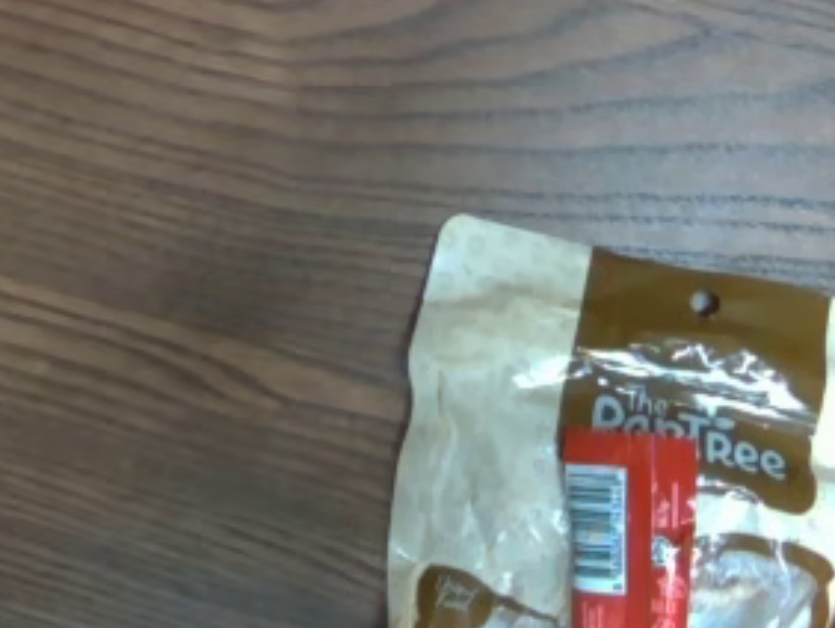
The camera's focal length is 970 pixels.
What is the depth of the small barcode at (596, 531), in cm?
25.0
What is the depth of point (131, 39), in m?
0.283
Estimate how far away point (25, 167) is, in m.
0.288
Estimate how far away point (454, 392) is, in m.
0.266
